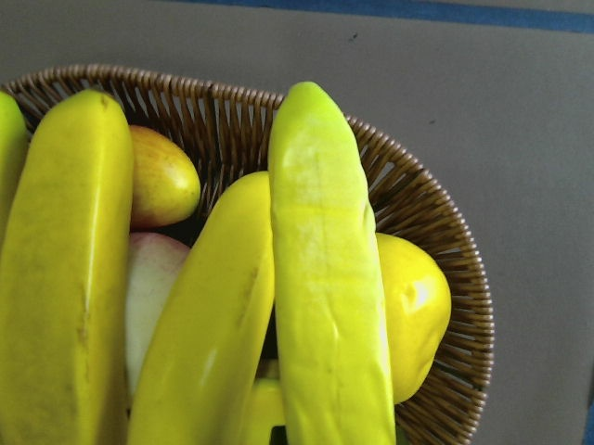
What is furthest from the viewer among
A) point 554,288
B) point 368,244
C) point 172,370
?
point 554,288

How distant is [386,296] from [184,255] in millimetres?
96

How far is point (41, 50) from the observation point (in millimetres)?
261

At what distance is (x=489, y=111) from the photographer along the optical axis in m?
0.236

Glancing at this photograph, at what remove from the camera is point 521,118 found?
23.4 centimetres

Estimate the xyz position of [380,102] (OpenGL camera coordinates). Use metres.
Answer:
(0.046, 0.067, -0.241)

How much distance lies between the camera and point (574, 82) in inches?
9.08

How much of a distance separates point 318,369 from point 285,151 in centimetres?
4.6

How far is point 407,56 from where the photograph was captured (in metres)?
0.239

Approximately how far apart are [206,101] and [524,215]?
0.180 meters

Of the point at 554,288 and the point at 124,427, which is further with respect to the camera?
the point at 554,288

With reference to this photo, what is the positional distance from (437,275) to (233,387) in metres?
0.105

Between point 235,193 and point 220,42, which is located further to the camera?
point 220,42

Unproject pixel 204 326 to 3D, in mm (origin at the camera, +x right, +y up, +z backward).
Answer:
(-28, -32, -129)

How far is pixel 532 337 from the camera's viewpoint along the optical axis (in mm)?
238

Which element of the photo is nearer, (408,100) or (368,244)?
(368,244)

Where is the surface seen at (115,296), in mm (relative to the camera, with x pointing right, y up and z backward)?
(-70, -29, -164)

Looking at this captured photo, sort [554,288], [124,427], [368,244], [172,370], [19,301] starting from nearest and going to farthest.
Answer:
[368,244], [172,370], [19,301], [124,427], [554,288]

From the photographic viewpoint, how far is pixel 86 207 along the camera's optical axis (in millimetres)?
155

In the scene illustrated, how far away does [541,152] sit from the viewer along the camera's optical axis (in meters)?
0.234

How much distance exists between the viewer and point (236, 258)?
14.1cm

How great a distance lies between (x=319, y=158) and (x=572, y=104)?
0.205 metres

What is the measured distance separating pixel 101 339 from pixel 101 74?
12.9 cm
